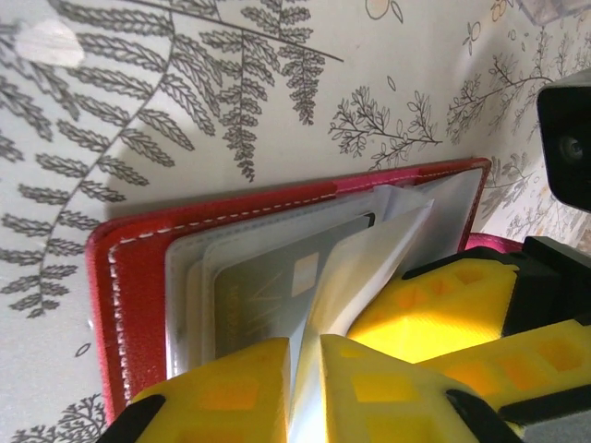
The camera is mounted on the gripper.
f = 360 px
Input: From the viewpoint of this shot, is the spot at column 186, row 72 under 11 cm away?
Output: yes
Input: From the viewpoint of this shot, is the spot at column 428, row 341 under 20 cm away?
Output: yes
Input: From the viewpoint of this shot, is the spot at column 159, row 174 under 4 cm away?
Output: no
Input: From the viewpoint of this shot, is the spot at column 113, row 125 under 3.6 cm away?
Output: no
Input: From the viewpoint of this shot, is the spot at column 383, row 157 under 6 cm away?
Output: no
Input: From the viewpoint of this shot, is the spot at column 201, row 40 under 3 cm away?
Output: no
